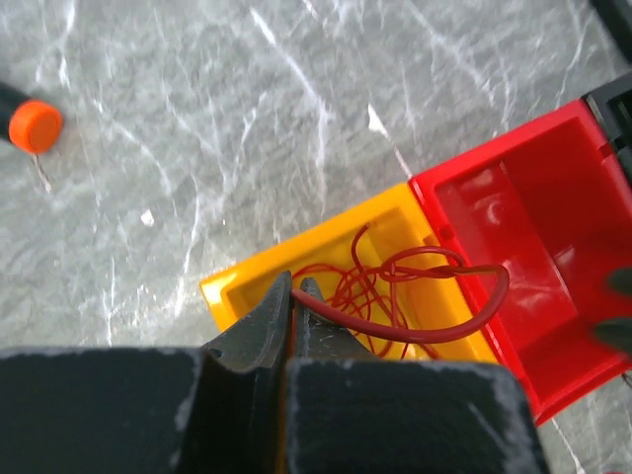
[INFO] the yellow bin seen at (232, 290) distance from the orange cap seen at (35, 124): 16.7 centimeters
[INFO] the yellow bin seen at (232, 290) z-depth: 19.0 centimeters
[INFO] straight-line distance the surface at (187, 320) to the surface at (356, 136): 17.7 centimeters
[INFO] dist the surface at (352, 351) to the surface at (98, 303): 23.1 centimeters
[INFO] the surface at (580, 162)–the surface at (164, 188) distance: 26.7 centimeters
[INFO] depth reading for the orange cap seen at (35, 124): 23.3 centimeters
[INFO] distance from camera to the surface at (164, 188): 26.5 centimeters
